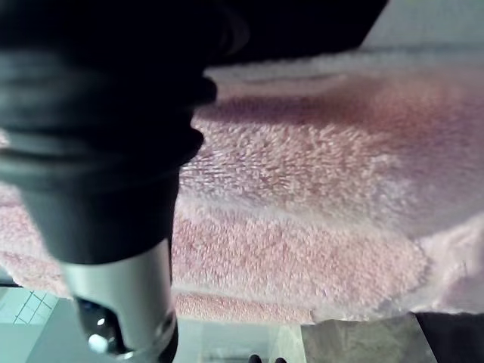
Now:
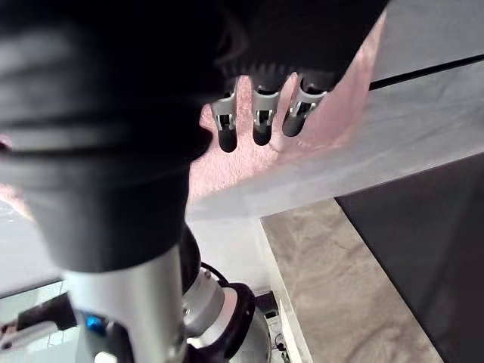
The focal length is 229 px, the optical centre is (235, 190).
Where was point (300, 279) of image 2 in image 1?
out of view
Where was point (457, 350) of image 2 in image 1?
out of view
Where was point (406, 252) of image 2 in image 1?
out of view
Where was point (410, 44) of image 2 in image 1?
out of view
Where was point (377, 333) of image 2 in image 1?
out of view
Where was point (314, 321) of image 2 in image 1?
out of view
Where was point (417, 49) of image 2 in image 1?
out of view
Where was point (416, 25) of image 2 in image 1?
out of view
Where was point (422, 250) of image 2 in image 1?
out of view
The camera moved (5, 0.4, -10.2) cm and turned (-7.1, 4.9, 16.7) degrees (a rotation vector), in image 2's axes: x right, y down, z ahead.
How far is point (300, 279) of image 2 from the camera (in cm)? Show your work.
Match in image 1: out of view, so can't triangulate
Depth by eye: about 37.3 cm
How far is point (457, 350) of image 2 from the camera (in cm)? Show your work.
Match in image 1: out of view, so can't triangulate
Depth by eye: about 29.0 cm
